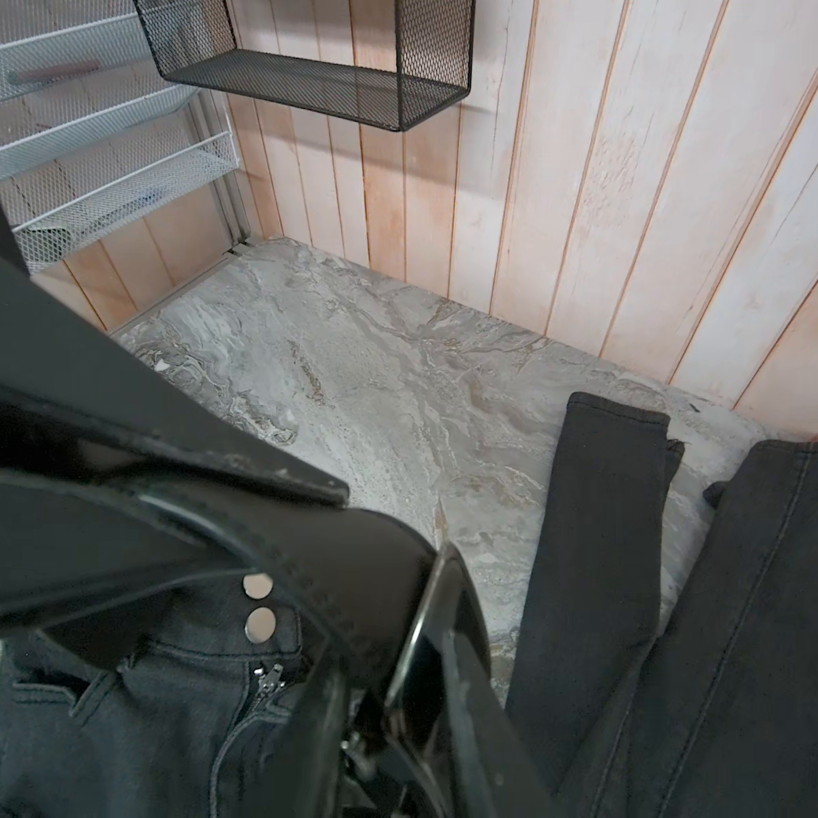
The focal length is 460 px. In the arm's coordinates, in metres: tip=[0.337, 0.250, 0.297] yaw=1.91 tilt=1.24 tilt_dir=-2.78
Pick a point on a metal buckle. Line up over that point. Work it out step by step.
Metal buckle: pixel (427, 622)
Spot straight below the gripper: (430, 812)
Gap right in the image ≈ 0.005 m
Gap up in the image ≈ 0.002 m
Image right, in the arm's axes = (cos(yaw), sin(yaw)) = (cos(1.91), sin(1.91)) = (-0.333, 0.943)
Image up, in the arm's axes = (-sin(yaw), cos(yaw)) = (-0.943, -0.333)
Move = gap right × image right + gap up × image up = 0.005 × (-0.333, 0.943) + 0.002 × (-0.943, -0.333) = (-0.004, 0.004) m
Target = tip + move = (0.337, 0.250) + (-0.004, 0.004) = (0.333, 0.254) m
Length of the move = √((-0.004)² + 0.004²) = 0.006 m
Lined up already (within 0.02 m)? 0.006 < 0.02, so yes
